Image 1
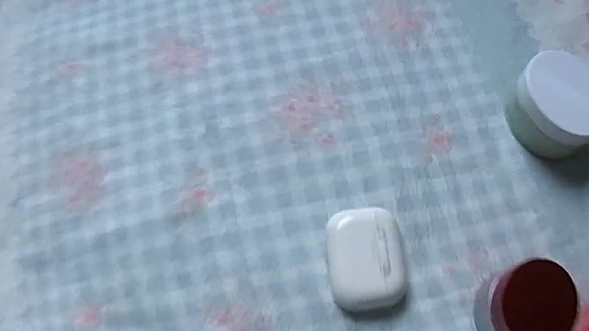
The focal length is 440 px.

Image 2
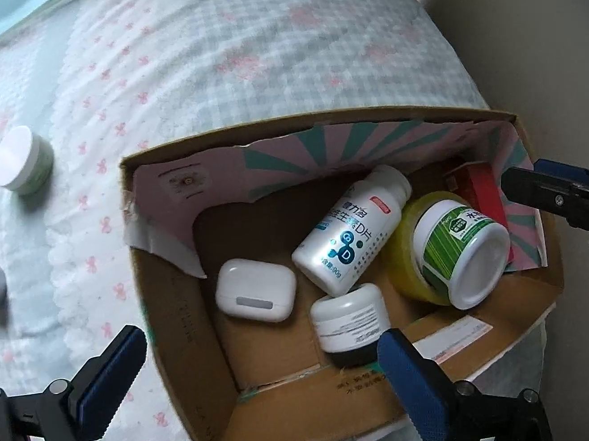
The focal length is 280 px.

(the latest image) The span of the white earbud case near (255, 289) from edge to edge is 58 mm.
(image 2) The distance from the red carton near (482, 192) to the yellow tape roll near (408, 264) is 113 mm.
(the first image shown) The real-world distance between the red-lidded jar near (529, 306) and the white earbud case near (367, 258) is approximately 96 mm.
